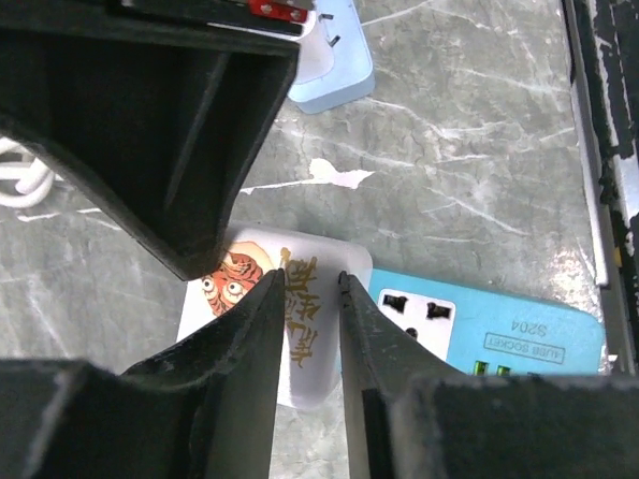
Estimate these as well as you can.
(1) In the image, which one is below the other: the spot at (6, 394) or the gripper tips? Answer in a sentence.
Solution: The spot at (6, 394) appears below the gripper tips in the image.
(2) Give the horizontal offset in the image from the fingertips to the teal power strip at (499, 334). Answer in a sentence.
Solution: The lateral shift required before the jaws line up with the teal power strip at (499, 334) is 0.078 meters to the right.
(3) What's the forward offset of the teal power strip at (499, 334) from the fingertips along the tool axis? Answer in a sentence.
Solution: The forward distance from the fingertips along the gripper's axis to the teal power strip at (499, 334) is 0.009 meters.
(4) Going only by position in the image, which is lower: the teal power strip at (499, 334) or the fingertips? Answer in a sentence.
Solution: In the image, the teal power strip at (499, 334) appears lower than the fingertips.
